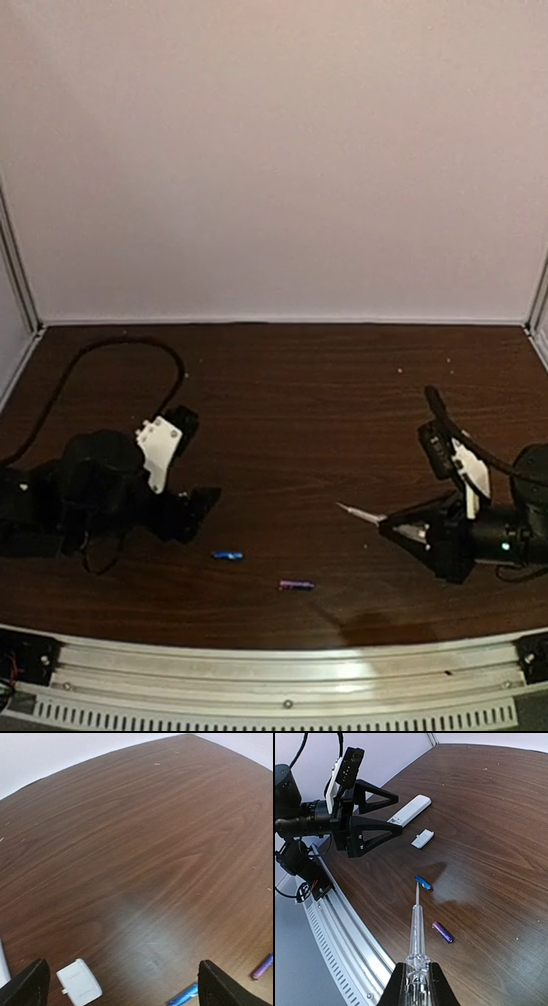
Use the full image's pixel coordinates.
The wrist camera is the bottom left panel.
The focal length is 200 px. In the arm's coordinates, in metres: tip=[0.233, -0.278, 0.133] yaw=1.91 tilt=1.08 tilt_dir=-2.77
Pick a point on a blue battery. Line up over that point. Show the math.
Blue battery: pixel (183, 995)
Going straight down, the gripper lands at: (130, 987)
Error right in the image: about 0.056 m
Error up in the image: about -0.013 m
Image right, in the arm's axes = (cos(yaw), sin(yaw)) = (cos(1.91), sin(1.91)) = (-0.333, 0.943)
Image up, in the arm's axes = (-sin(yaw), cos(yaw)) = (-0.943, -0.333)
Move = error right * image right + error up * image up = 0.056 * (-0.333, 0.943) + (-0.013) * (-0.943, -0.333) = (-0.006, 0.057) m
Target = tip + move = (0.233, -0.278) + (-0.006, 0.057) = (0.227, -0.221) m
Distance to move = sqrt((-0.006)^2 + 0.057^2) = 0.057 m
Lined up already (within 0.02 m)? 0.057 >= 0.02, so no
